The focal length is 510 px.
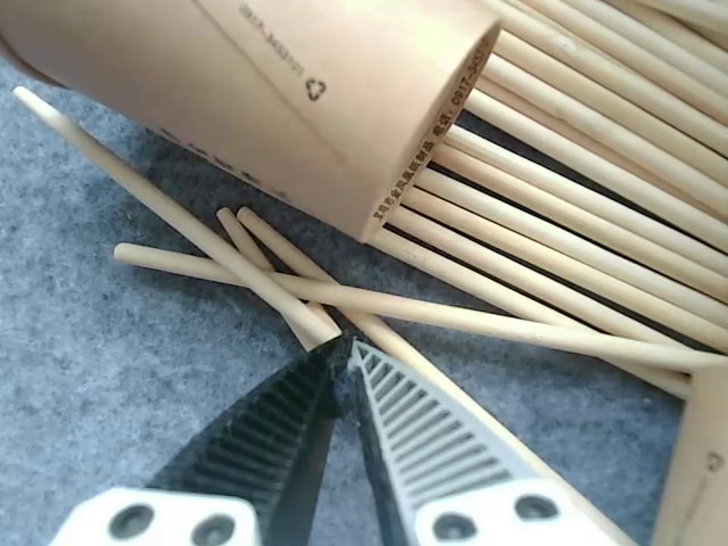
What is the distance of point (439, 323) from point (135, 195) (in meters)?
0.09

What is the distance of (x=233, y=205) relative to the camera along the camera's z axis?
14.6 centimetres

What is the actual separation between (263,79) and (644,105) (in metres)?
0.10

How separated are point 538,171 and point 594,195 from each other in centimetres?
1.5

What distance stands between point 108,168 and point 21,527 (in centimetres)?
10.2

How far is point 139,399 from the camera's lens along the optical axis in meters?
0.14

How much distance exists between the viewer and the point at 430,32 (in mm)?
85

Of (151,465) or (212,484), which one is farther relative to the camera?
(151,465)

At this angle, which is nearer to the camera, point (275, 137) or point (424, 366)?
point (275, 137)

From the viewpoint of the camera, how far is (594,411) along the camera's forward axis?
131 millimetres

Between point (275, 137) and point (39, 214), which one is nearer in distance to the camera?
point (275, 137)

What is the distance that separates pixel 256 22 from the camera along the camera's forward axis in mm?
86

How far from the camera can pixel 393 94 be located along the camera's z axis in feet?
0.28

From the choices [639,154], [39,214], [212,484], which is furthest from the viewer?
[39,214]

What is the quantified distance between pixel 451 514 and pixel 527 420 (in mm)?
71

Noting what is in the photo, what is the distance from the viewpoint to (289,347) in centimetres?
14.0

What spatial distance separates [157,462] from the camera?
0.459 feet

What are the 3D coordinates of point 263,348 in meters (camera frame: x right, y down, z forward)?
(-0.027, 0.020, 0.140)

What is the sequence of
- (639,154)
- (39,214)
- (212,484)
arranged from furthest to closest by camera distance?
1. (39,214)
2. (639,154)
3. (212,484)

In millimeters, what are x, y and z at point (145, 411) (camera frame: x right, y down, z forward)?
(-60, 37, 142)

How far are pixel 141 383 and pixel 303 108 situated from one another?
94 mm

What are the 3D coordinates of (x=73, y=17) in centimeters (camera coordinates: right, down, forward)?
(-5.4, -4.8, 9.5)

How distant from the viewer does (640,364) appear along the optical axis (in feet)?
0.42
